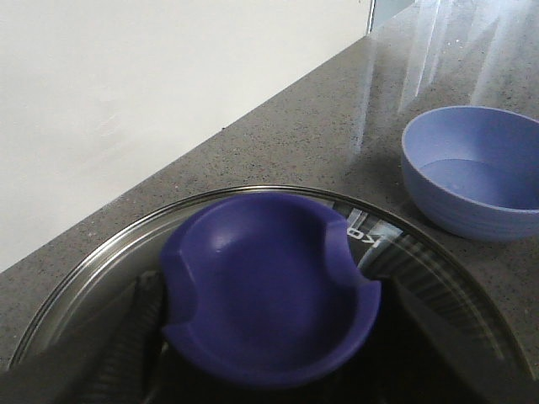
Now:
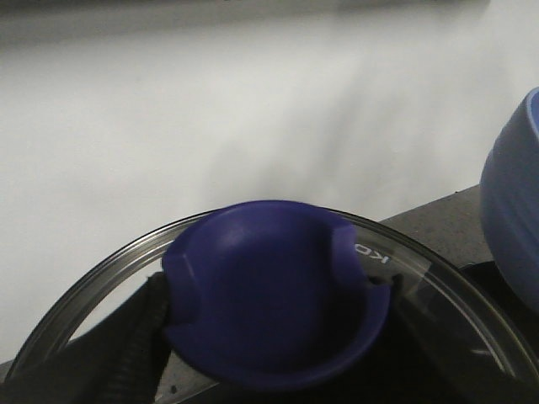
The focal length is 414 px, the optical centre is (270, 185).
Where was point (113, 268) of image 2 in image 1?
moved
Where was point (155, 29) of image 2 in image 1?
out of view
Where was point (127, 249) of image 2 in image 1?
moved
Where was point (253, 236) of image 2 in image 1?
moved
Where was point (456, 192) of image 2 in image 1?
[223, 129]
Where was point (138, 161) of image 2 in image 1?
out of view
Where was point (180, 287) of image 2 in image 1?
on the gripper
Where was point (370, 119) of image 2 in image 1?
[36, 59]
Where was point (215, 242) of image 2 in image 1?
moved
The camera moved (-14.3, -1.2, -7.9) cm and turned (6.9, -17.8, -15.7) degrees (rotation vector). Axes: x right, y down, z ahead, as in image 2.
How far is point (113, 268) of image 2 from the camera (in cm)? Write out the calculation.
Match in image 1: it moved, so can't triangulate
Estimated depth ≈ 15.8 cm
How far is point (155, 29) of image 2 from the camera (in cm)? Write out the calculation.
Match in image 1: out of view, so can't triangulate
Estimated depth ≈ 27.6 cm
